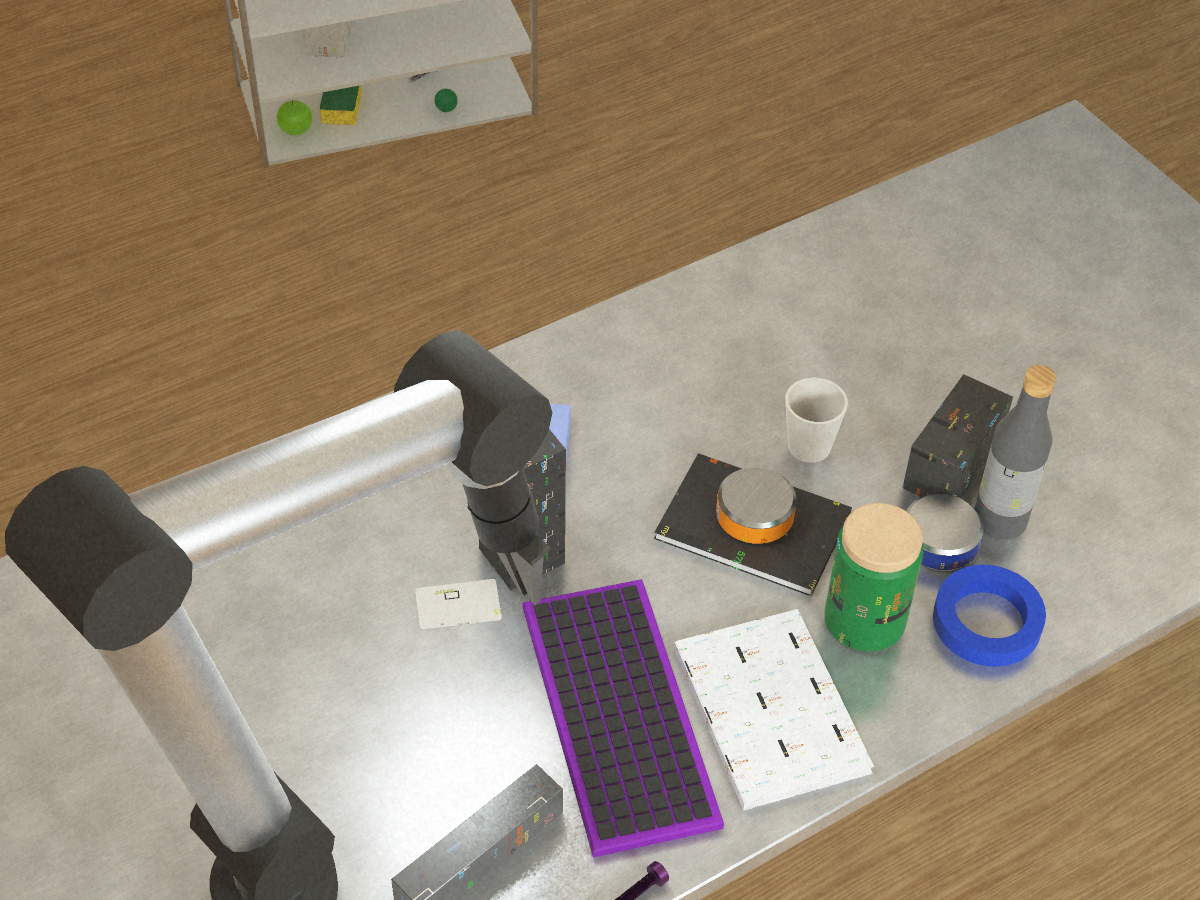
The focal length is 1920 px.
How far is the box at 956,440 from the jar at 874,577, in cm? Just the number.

26

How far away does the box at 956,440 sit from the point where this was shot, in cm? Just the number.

209

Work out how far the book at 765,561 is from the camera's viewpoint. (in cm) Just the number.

206

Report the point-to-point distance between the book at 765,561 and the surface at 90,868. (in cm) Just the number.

75

